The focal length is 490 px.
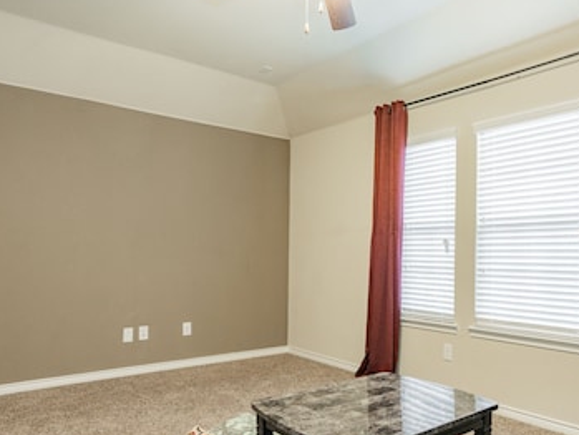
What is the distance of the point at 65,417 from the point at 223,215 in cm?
247

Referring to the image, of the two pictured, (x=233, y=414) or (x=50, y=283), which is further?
(x=50, y=283)

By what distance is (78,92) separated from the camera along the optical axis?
4.67 m

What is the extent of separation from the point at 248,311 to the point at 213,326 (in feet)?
1.39

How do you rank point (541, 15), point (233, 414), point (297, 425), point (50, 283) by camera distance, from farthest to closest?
point (50, 283)
point (233, 414)
point (541, 15)
point (297, 425)

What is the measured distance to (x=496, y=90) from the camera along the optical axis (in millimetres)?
3593

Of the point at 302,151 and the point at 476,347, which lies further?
the point at 302,151

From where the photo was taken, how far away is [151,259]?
16.4 ft

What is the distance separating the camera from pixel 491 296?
11.6 feet

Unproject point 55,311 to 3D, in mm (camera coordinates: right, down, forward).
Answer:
(-1985, 823, 4504)

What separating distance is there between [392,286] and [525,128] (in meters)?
1.70

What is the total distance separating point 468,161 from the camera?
149 inches

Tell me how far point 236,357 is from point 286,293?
933 mm

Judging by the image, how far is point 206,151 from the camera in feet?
17.5

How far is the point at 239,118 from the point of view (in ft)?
17.9

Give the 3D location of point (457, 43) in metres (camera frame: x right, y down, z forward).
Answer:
(1.23, -1.25, 3.57)

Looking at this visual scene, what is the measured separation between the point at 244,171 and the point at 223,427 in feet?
10.4

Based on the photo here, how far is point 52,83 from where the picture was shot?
454 cm

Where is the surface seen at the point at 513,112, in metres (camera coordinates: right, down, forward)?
(1.62, -0.76, 3.45)

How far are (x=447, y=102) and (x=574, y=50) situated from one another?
1.07 meters

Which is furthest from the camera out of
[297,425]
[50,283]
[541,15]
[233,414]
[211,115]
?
[211,115]

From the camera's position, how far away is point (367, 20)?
3679 mm

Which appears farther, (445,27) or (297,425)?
(445,27)
